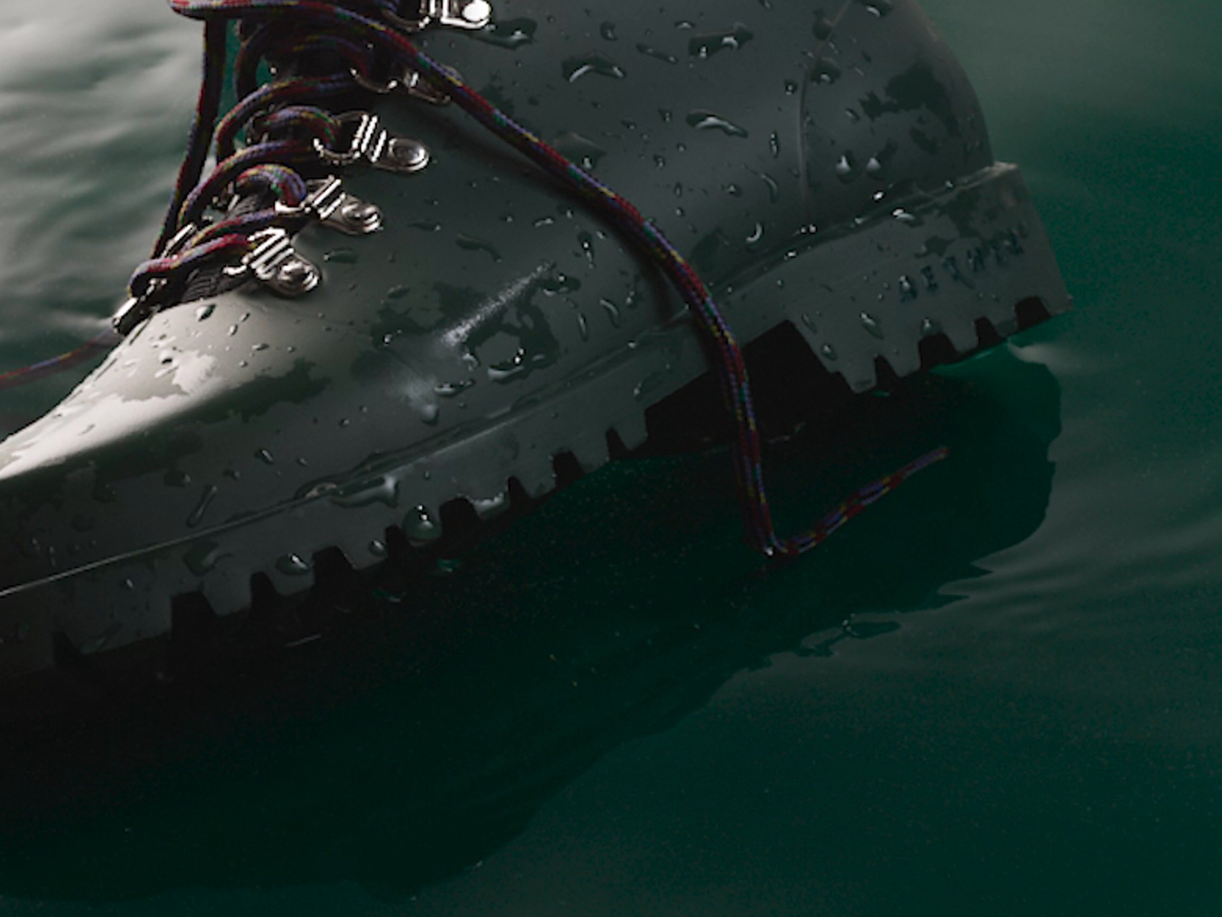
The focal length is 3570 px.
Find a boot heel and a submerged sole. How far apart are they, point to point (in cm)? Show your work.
Boot heel: pixel (916, 281), depth ~ 85.1 cm
Submerged sole: pixel (512, 462), depth ~ 79.6 cm
Difference in the image plane ~ 10.6 cm
Depth difference = 85.1 - 79.6 = 5.5 cm
Distance = sqrt(difference in the image plane**2 + depth difference**2) = sqrt(10.6**2 + 5.5**2) = 11.9 cm
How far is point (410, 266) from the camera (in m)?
0.807
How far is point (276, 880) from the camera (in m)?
0.759
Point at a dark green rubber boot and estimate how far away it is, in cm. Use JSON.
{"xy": [434, 211], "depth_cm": 81.7}
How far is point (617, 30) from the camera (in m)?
0.842
